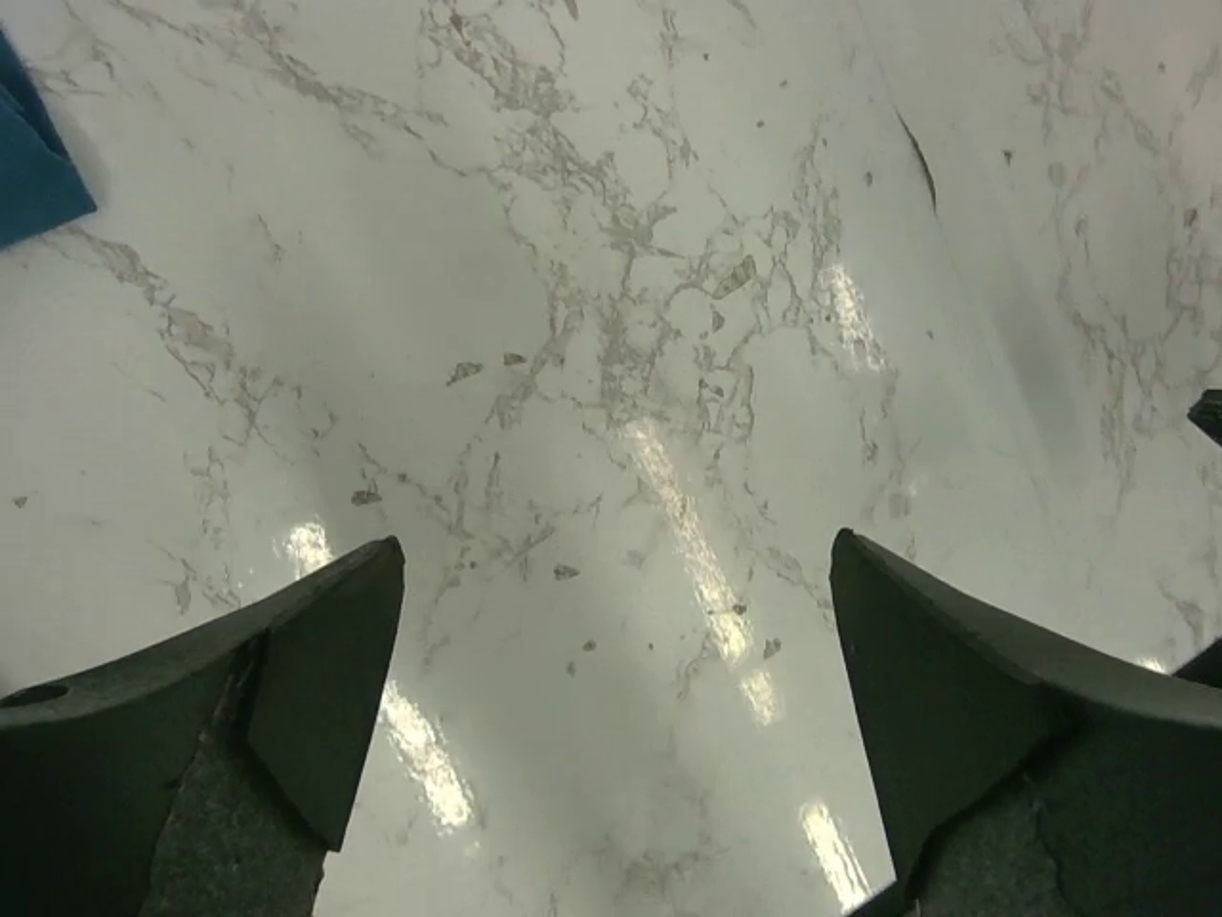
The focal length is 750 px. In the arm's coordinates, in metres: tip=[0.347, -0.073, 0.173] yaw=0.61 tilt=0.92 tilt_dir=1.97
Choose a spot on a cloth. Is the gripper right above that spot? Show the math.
Cloth: at (44, 191)
Going straight down, the gripper lands at: (513, 511)
Offset right in the picture ≈ -0.155 m
Offset up in the picture ≈ 0.108 m
Picture right, in the arm's axes = (cos(yaw), sin(yaw)) = (cos(0.61), sin(0.61)) = (0.820, 0.573)
Picture up, in the arm's axes = (-sin(yaw), cos(yaw)) = (-0.573, 0.820)
Move = offset right × picture right + offset up × picture up = -0.155 × (0.820, 0.573) + 0.108 × (-0.573, 0.820) = (-0.189, 0.000) m
Goal = tip + move = (0.347, -0.073) + (-0.189, 0.000) = (0.158, -0.073) m
Distance to move = √((-0.189)² + 0.000²) = 0.189 m
Lined up (within 0.02 m)? 0.189 ≥ 0.02, so no
